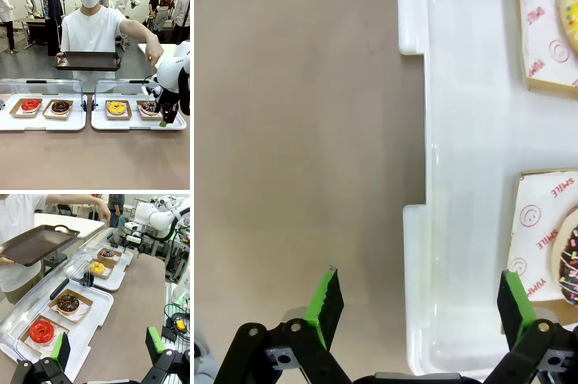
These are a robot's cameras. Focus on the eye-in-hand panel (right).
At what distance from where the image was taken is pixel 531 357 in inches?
2.78

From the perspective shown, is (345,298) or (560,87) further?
(345,298)

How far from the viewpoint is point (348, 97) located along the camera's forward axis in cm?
20.4

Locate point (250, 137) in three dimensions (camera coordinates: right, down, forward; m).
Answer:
(-0.111, -0.044, 0.218)

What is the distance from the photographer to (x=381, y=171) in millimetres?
216

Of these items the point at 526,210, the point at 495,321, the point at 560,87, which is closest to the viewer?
the point at 560,87

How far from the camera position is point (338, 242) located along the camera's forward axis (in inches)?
9.21

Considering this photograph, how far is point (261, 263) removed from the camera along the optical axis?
9.75 inches

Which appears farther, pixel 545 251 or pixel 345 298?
pixel 345 298

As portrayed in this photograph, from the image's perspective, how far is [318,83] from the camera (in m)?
0.203

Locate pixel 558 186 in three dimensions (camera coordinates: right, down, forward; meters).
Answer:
(0.132, -0.005, 0.197)

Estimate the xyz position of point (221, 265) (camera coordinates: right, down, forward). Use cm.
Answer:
(-16.7, 7.3, 25.4)

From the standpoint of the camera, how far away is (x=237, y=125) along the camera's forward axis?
8.53 inches

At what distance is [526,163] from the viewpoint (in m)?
0.197

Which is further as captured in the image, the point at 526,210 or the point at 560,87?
the point at 526,210

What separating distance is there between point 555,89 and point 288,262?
0.258 meters

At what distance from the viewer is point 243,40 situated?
0.651 ft

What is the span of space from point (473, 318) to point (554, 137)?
16.8 centimetres

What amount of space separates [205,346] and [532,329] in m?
2.207

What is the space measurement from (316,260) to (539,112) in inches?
8.41

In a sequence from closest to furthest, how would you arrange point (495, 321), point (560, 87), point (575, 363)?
point (575, 363) → point (560, 87) → point (495, 321)

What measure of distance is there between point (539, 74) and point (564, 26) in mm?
44

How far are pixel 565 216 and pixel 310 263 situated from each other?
21.8 cm
